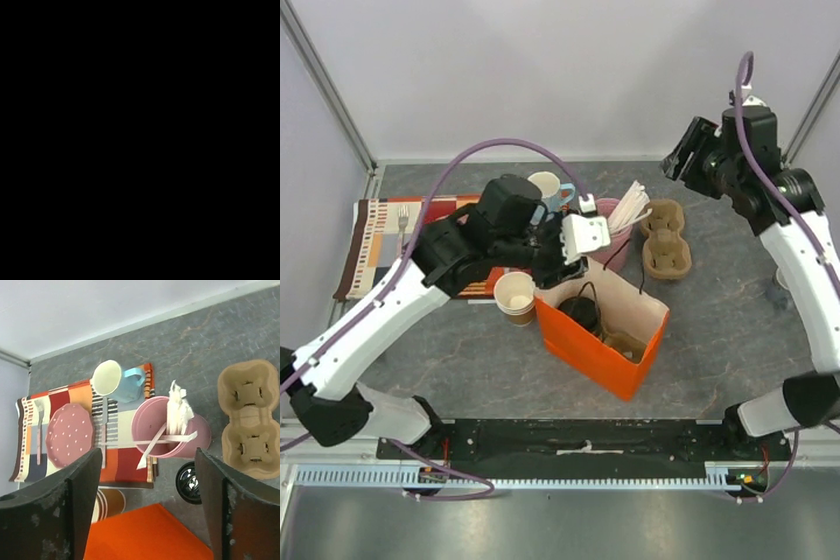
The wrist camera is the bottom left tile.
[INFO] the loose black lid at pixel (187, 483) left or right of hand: right
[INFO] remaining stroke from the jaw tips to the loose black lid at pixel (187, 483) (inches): 5.1
